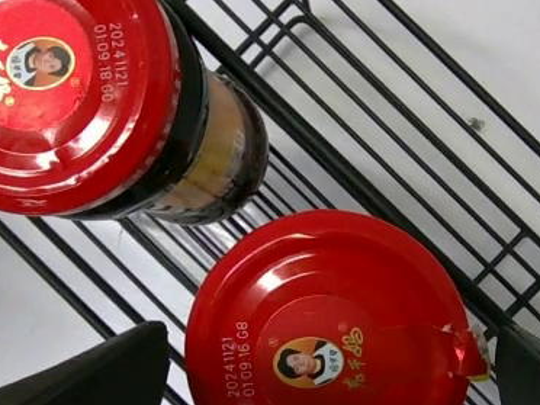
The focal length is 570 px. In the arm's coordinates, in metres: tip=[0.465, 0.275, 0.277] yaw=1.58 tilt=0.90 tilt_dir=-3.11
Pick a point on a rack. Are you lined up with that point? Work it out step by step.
Rack: at (536, 253)
Going straight down, the gripper lands at: (328, 336)
Error right in the picture ≈ 0.127 m
Error up in the picture ≈ 0.034 m
Picture right, in the arm's axes = (cos(yaw), sin(yaw)) = (cos(1.58), sin(1.58)) = (-0.009, 1.000)
Picture up, in the arm's axes = (-sin(yaw), cos(yaw)) = (-1.000, -0.009)
Move = error right × picture right + error up × picture up = 0.127 × (-0.009, 1.000) + 0.034 × (-1.000, -0.009) = (-0.035, 0.127) m
Goal = tip + move = (0.465, 0.275) + (-0.035, 0.127) = (0.430, 0.402) m
Length of the move = √((-0.035)² + 0.127²) = 0.132 m
Lined up (within 0.02 m)? 0.132 ≥ 0.02, so no
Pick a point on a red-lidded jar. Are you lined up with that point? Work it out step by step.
Red-lidded jar: at (55, 93)
Going straight down, the gripper lands at: (328, 336)
Error right in the picture ≈ -0.059 m
Error up in the picture ≈ 0.057 m
Picture right, in the arm's axes = (cos(yaw), sin(yaw)) = (cos(1.58), sin(1.58)) = (-0.009, 1.000)
Picture up, in the arm's axes = (-sin(yaw), cos(yaw)) = (-1.000, -0.009)
Move = error right × picture right + error up × picture up = -0.059 × (-0.009, 1.000) + 0.057 × (-1.000, -0.009) = (-0.056, -0.060) m
Goal = tip + move = (0.465, 0.275) + (-0.056, -0.060) = (0.409, 0.215) m
Length of the move = √((-0.056)² + (-0.060)²) = 0.082 m
Lined up (within 0.02 m)? 0.082 ≥ 0.02, so no
